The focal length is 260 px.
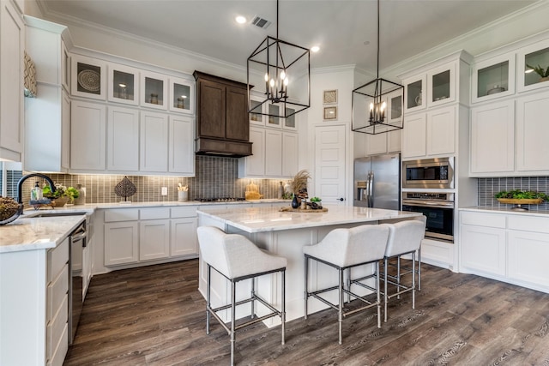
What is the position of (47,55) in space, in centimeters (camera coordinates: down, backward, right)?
(-141, -287, -251)

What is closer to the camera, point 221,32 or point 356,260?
point 356,260

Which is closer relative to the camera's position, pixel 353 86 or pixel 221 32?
pixel 221 32

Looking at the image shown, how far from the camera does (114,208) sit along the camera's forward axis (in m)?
3.45

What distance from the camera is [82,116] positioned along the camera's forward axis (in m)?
3.46

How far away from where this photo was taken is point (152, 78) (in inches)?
156

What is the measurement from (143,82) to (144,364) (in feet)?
12.0

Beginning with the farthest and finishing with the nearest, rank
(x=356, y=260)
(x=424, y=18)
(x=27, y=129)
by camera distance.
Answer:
1. (x=424, y=18)
2. (x=27, y=129)
3. (x=356, y=260)

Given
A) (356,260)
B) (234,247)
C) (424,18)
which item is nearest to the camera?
(234,247)

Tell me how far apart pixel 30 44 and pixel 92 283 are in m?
2.74

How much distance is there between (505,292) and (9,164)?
17.6 ft

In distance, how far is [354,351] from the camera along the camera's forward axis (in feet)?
6.13

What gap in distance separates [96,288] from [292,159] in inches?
149

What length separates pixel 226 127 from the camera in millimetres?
4426

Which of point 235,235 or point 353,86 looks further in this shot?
point 353,86

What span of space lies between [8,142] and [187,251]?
103 inches

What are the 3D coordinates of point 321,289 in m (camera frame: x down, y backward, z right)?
(1.01, -2.46, 0.44)

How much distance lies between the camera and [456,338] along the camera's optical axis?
2.03 metres

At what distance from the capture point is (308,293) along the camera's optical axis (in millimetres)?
2295

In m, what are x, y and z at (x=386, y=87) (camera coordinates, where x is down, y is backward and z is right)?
(-1.86, -5.07, 2.19)

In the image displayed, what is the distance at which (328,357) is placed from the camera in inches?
71.3

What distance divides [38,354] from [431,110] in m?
4.73

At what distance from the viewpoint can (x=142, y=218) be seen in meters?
3.64
